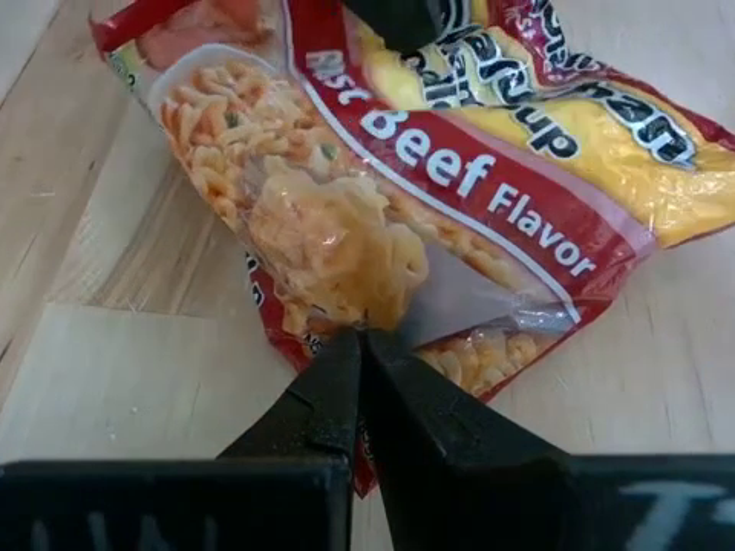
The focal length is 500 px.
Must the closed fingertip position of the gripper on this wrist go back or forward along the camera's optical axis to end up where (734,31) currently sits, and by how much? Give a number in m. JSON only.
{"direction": "forward", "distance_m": 0.059}

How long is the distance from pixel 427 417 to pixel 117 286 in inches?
2.86

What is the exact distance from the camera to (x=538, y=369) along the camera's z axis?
0.103 meters

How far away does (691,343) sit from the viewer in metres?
0.108

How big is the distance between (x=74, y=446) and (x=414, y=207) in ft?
0.259

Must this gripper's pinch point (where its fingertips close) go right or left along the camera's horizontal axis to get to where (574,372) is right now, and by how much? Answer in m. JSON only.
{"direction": "right", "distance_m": 0.040}

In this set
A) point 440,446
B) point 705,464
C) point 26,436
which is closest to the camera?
point 705,464

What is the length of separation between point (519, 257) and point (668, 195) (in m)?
0.030

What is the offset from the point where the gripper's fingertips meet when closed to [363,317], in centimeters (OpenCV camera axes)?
(-0.1, -1.0, -1.2)

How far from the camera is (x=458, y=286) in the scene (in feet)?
0.322

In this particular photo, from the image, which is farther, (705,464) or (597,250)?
(597,250)

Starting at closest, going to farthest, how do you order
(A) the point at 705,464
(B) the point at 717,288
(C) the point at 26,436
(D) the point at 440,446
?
(A) the point at 705,464, (D) the point at 440,446, (C) the point at 26,436, (B) the point at 717,288

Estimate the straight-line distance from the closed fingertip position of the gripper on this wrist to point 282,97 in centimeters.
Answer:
6.2

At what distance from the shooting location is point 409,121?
0.340 ft

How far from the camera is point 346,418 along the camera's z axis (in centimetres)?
6.8

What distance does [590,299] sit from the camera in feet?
0.322

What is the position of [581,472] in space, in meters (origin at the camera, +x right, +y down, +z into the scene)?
(0.015, 0.014, 0.038)

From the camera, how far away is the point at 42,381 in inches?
3.63

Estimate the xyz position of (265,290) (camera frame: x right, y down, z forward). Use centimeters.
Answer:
(-2.1, 0.3, 10.0)

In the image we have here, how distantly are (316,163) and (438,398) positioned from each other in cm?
5.3

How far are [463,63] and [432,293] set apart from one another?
0.058 metres

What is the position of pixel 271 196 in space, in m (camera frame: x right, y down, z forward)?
(-0.019, -0.015, 0.096)

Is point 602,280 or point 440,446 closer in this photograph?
point 440,446

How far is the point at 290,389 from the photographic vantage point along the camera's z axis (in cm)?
7.6

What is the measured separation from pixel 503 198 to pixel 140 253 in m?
0.078

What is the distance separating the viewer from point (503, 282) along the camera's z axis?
98mm

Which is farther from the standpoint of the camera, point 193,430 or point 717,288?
point 717,288
